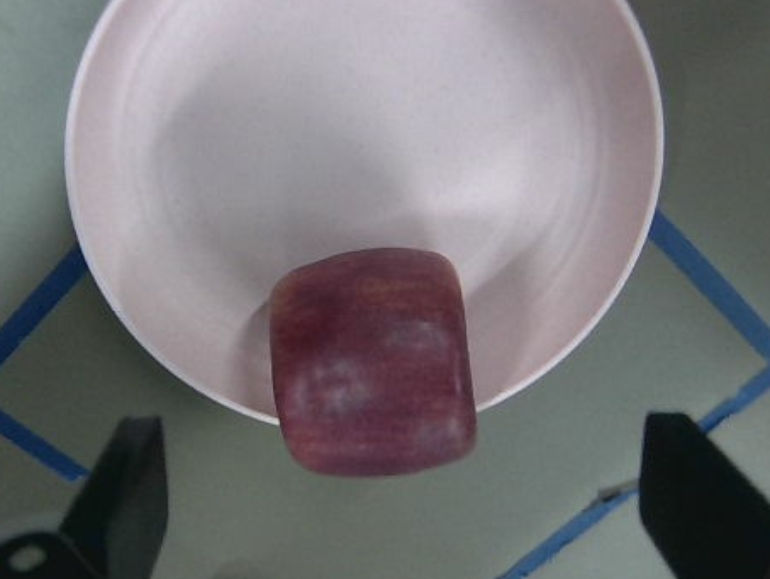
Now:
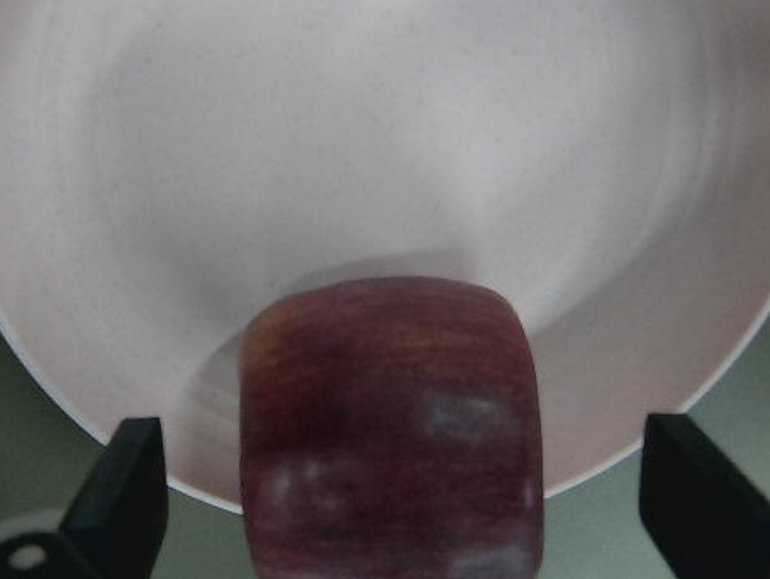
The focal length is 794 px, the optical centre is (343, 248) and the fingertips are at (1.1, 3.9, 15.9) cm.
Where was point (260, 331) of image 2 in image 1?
[279, 291]
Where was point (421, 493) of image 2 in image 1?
[387, 384]
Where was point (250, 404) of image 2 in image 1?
[275, 337]
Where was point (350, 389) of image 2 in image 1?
[338, 321]
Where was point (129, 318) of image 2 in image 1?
[193, 292]
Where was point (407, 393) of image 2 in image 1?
[373, 321]
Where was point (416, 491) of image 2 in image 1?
[383, 383]
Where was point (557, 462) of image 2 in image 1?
[504, 376]
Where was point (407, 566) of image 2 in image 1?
[383, 433]
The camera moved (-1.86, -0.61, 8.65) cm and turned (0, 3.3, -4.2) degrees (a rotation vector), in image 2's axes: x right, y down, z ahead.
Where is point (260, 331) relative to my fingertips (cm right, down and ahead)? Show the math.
Match in image 1: (279, 291)
Lens distortion: small
Corrected for the turn = (279, 291) rotated by (0, -3.3, 4.2) degrees = (230, 285)
Parallax in y = 285 - 331 = -46 px
Pixels from centre = 285 - 248 = 37 px
Depth = (focal length · move down - pixels from centre · move ahead) / parallax = (794 · (-0.61) - 37 · 8.65) / (-46) = (-484.34 - 320.05) / (-46) = -804.39 / (-46) = 17.5 cm
Right of the camera = (x - centre x) · depth / focal length = (260 - 343) · 17.5 / 794 = -1.8 cm
Down from the camera = (y - centre y) · depth / focal length = (331 - 248) · 17.5 / 794 = 1.8 cm
Offset = (right, down, depth) - fingertips = (-1.8, 1.8, 17.5) - (1.1, 3.9, 15.9) = (-2.9, -2.1, 1.6) cm
Between the fingers? no
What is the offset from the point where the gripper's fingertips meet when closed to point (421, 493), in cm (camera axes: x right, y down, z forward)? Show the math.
Match in image 1: (387, 384)
Lens distortion: small
Corrected for the turn = (387, 384) rotated by (0, -3.3, 4.2) degrees = (331, 385)
Parallax in y = 385 - 493 = -108 px
Pixels from centre = 385 - 248 = 137 px
Depth = (focal length · move down - pixels from centre · move ahead) / parallax = (794 · (-0.61) - 137 · 8.65) / (-108) = (-484.34 - 1185.05) / (-108) = -1669.39 / (-108) = 15.5 cm
Right of the camera = (x - centre x) · depth / focal length = (421 - 343) · 15.5 / 794 = 1.5 cm
Down from the camera = (y - centre y) · depth / focal length = (493 - 248) · 15.5 / 794 = 4.8 cm
Offset = (right, down, depth) - fingertips = (1.5, 4.8, 15.5) - (1.1, 3.9, 15.9) = (0.4, 0.9, -0.4) cm
Between the fingers? yes
